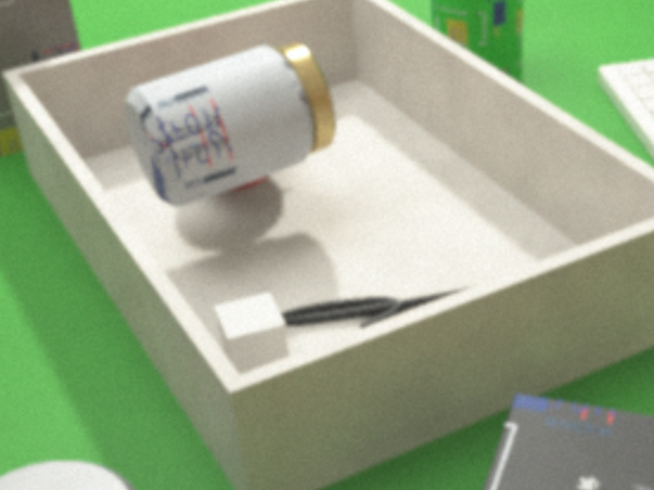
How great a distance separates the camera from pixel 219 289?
26.39 inches

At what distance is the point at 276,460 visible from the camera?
0.51 meters

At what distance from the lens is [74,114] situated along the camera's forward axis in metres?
0.80

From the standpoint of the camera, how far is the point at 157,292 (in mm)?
549

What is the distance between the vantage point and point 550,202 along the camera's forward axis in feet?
2.26

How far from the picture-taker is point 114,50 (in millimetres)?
792

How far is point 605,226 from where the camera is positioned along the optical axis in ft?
2.11

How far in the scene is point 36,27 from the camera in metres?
0.80

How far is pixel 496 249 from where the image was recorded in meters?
0.68
